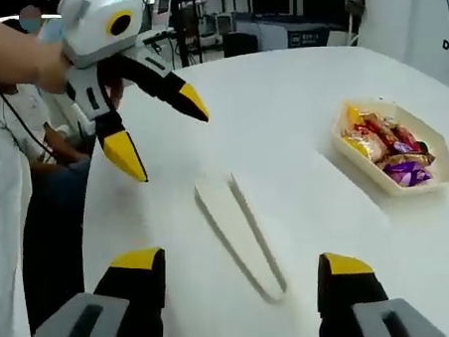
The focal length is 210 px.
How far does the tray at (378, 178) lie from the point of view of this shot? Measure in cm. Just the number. 18.8
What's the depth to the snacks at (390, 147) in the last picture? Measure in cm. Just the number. 20.6
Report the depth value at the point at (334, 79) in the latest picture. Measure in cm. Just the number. 44.1
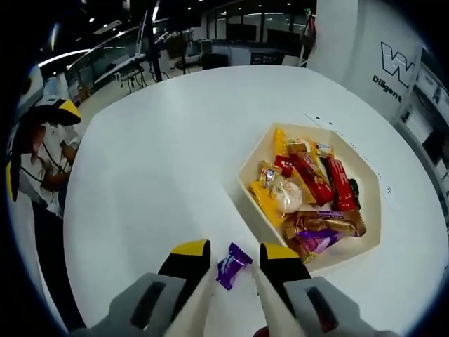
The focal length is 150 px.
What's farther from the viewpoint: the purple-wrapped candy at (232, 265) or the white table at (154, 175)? white table
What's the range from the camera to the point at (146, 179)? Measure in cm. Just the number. 18.3
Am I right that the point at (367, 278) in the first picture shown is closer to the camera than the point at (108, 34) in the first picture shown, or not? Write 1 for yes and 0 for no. 1
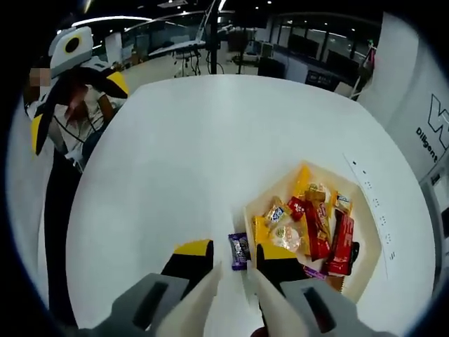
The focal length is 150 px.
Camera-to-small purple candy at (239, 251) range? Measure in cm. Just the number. 14.5
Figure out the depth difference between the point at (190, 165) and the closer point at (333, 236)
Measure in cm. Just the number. 6.8
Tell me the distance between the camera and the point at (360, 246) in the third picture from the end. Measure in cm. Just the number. 15.9
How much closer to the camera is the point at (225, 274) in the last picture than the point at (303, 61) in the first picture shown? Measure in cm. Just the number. 43.3
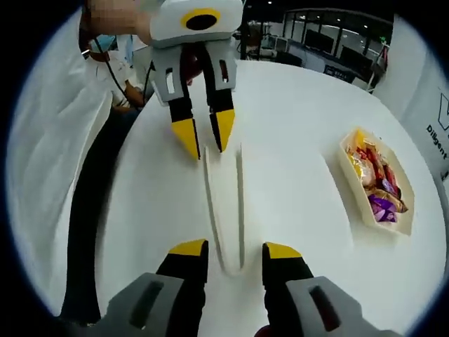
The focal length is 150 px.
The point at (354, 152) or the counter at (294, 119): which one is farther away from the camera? counter at (294, 119)
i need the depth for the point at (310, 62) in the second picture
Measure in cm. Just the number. 167.8
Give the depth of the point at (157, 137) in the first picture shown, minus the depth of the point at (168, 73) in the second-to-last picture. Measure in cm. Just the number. -221.8
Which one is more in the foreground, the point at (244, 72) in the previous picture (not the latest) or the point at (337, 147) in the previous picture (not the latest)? point at (337, 147) in the previous picture (not the latest)
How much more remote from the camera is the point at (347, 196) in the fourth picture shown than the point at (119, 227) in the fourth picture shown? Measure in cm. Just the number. 2.5
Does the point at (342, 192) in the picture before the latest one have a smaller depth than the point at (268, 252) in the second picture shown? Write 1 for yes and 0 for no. 0
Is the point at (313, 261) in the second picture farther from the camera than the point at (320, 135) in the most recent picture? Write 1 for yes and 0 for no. 0
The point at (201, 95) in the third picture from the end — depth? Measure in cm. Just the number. 33.0
